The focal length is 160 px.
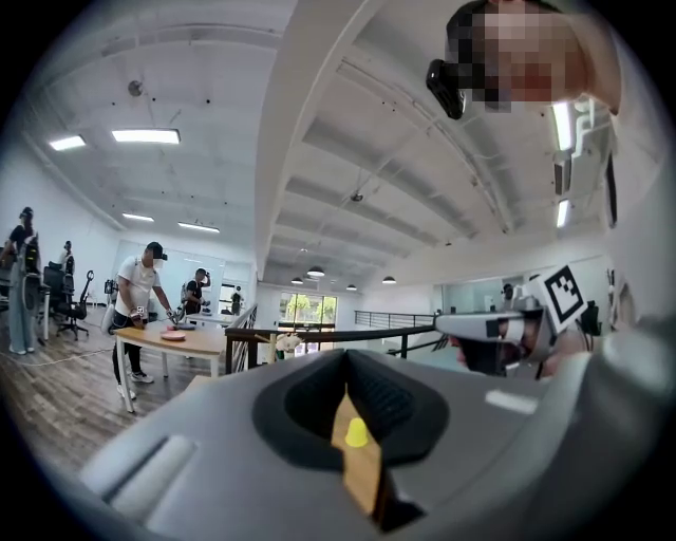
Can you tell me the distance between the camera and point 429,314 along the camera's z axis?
5.577 m

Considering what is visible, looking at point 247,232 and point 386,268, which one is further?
point 386,268

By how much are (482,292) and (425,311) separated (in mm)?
2414

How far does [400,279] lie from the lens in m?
6.511

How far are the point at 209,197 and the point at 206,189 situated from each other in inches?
13.47

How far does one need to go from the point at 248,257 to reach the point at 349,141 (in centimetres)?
469.2

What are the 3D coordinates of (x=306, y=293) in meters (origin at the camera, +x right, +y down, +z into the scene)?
(-1.636, 1.080, 7.062)

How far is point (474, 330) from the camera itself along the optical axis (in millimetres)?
144

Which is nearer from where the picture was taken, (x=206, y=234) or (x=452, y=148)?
(x=452, y=148)

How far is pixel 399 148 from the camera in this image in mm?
2130

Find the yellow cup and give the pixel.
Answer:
[358,433]

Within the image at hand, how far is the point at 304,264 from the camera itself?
24.179 feet

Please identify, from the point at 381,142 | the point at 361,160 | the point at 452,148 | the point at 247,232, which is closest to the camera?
the point at 452,148

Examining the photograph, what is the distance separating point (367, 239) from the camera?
5842 mm

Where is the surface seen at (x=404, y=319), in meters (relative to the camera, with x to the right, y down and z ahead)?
(2.522, 2.080, 6.190)

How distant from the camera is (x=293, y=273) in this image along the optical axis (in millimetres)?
7270

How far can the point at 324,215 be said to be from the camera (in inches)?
178.20

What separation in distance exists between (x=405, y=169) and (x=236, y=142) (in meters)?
3.124
